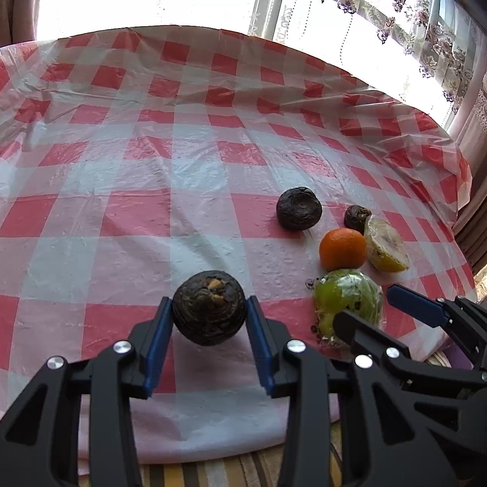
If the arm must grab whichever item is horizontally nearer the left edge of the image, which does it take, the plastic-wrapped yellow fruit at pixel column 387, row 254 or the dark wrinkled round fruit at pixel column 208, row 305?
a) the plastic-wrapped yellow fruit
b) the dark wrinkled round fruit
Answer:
b)
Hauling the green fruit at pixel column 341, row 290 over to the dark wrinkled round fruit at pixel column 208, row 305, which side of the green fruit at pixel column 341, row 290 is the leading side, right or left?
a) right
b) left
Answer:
b)
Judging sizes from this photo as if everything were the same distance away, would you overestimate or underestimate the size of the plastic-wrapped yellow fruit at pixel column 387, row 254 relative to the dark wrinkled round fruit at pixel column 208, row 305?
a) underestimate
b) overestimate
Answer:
a)
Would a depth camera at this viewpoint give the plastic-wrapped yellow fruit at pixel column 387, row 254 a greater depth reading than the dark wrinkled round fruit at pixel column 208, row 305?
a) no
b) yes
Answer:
b)
